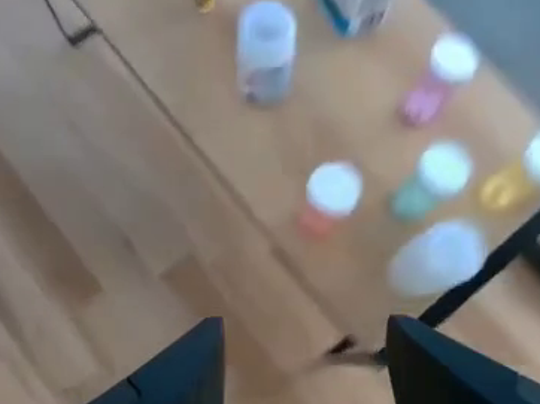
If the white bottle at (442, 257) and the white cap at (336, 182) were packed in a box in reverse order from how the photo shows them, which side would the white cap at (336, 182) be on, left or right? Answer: Right.
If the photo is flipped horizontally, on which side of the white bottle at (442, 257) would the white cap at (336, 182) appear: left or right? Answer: Right.
